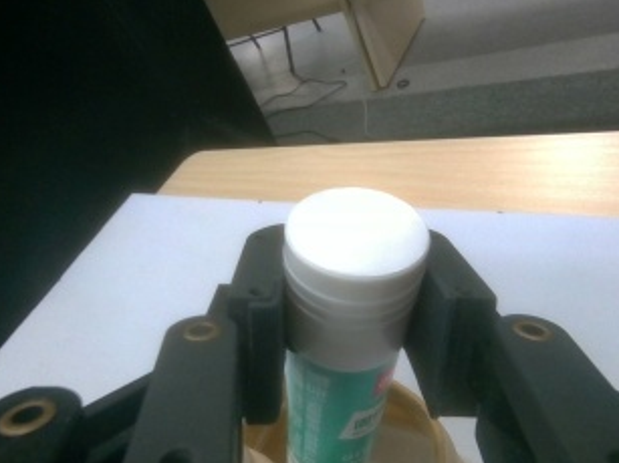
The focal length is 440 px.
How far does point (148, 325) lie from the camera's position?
1.117ft

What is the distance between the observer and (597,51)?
4.611ft

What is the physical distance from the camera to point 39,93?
1.069 meters

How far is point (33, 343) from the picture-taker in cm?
38.4

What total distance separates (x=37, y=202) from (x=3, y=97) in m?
0.255

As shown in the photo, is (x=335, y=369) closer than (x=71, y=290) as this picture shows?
Yes

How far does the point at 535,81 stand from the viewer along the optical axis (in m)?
1.426

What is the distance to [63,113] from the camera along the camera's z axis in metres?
1.116

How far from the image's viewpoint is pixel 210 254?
14.53 inches

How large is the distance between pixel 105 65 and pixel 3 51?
244 mm

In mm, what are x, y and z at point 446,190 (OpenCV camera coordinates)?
(104, -31, 334)

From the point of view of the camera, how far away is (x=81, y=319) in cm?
38.0

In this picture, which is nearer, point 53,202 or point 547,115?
point 53,202

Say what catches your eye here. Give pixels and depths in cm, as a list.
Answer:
- green tube (351,385): 9.2 cm

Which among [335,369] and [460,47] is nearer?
[335,369]

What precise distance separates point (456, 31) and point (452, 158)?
1.770 m

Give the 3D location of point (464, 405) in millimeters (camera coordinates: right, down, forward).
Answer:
(27, 31, 78)

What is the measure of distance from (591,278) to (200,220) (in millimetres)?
310
